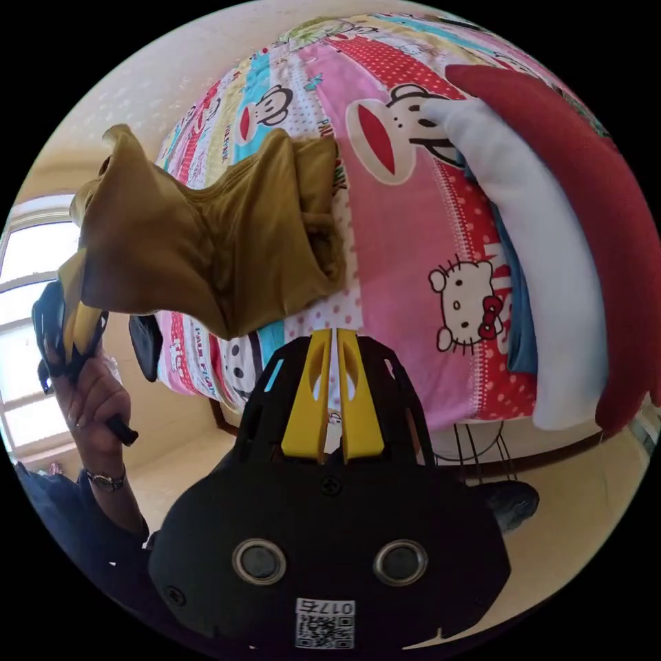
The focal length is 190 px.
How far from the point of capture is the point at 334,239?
0.249 metres

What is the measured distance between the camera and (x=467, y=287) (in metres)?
0.183

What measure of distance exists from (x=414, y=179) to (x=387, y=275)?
14.3 cm

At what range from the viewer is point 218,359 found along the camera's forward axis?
43.5 centimetres

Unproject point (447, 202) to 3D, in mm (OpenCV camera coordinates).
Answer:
(146, -167, 177)

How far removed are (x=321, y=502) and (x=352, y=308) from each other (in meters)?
0.227

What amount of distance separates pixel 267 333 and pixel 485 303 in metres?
0.322

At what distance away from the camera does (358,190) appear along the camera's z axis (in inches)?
8.97

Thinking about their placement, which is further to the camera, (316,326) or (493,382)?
(316,326)

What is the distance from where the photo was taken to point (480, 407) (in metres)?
0.191

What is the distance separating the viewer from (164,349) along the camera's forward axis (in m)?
0.645

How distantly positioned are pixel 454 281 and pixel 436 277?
0.069 feet

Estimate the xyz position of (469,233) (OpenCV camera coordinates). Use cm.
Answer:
(16.5, -12.3, 17.2)

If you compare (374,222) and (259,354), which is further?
(259,354)

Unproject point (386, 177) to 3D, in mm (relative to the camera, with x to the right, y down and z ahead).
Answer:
(80, -222, 207)

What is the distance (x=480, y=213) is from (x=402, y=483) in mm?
277

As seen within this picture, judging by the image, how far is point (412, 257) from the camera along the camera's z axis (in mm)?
208

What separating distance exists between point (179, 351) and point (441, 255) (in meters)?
0.760

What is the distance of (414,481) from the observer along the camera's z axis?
0.044m

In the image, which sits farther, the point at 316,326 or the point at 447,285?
the point at 316,326

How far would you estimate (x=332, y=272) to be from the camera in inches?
9.80
